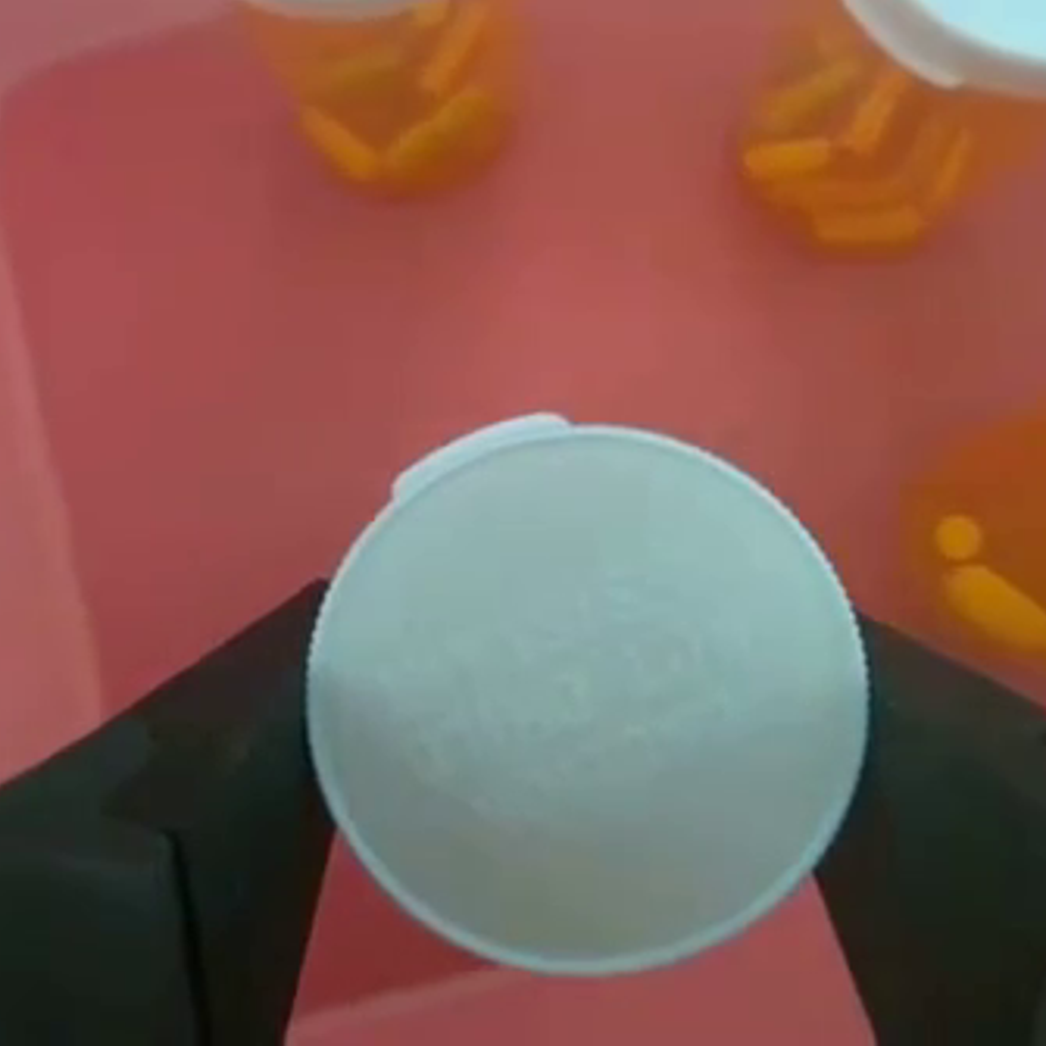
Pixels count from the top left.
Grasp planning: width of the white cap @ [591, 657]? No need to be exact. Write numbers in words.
two inches
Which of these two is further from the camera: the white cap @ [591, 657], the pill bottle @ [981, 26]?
the pill bottle
